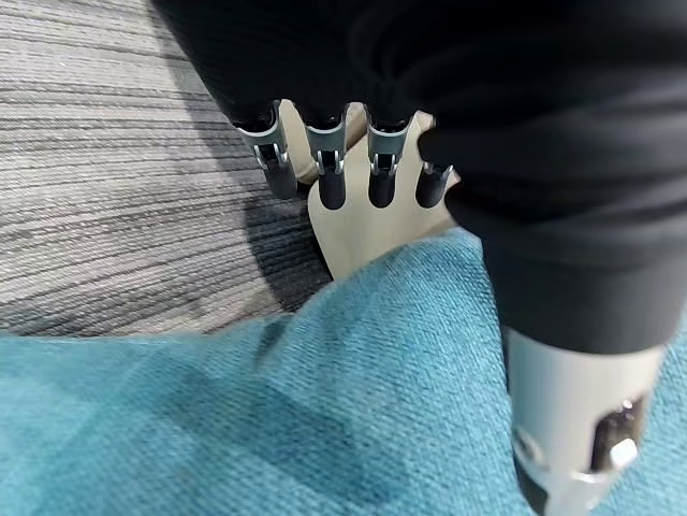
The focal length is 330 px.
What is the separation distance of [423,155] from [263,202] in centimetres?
44.1

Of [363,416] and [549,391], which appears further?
[363,416]

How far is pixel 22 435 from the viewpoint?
0.100 m

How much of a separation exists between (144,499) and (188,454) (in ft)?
0.045

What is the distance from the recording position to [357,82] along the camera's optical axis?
76 mm

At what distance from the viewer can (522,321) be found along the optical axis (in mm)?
61

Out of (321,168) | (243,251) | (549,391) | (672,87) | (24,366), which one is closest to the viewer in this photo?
(672,87)

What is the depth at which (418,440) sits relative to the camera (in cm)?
9.4

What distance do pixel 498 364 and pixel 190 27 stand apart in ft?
0.382

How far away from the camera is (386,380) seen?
0.102m

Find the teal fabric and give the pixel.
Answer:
(269, 431)

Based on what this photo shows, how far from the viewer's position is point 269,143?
14.9 centimetres

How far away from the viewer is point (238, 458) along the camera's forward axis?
94 mm

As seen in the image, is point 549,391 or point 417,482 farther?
point 417,482

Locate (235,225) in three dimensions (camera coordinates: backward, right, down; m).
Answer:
(-0.441, -0.151, -0.068)

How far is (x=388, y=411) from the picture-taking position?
98 millimetres

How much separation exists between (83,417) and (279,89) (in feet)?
0.381

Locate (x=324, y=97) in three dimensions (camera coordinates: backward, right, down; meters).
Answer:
(-0.086, -0.007, -0.046)
